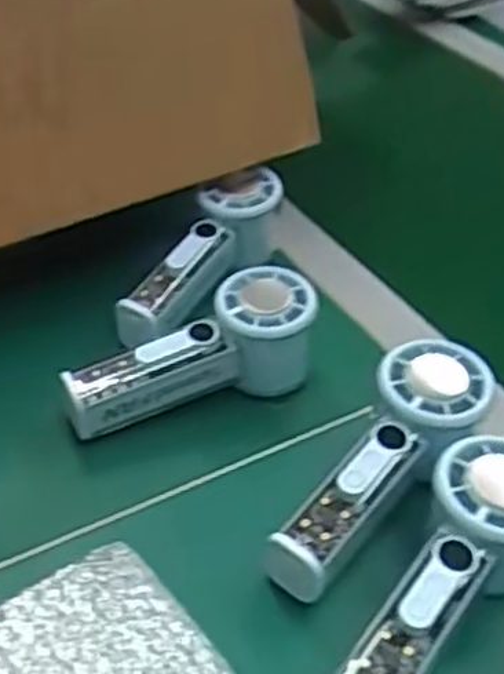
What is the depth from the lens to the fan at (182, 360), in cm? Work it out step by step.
Edge pixels: (59, 378), (315, 320)
True span parallel to the image plane ≈ 15.5 cm
Span in pixels = √((315 − 59)² + (378 − 320)²) = 262 px
Focal length ≈ 870 px
Distance from the camera = focal length × true span ÷ span in pixels = 870 × 15.5 ÷ 262 = 51.5 cm
